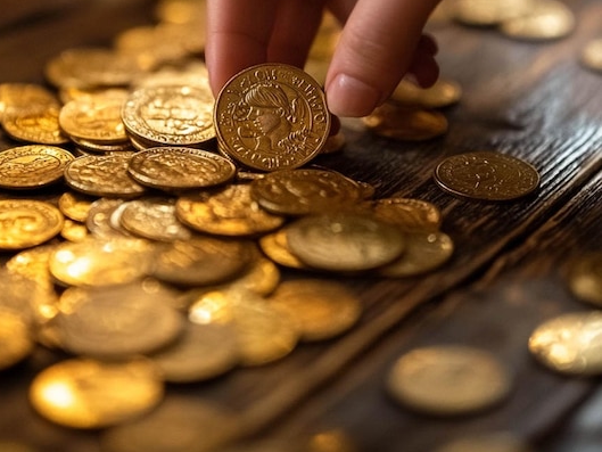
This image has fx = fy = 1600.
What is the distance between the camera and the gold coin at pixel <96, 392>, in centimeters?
33.3cm
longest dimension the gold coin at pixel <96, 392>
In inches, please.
1.1in
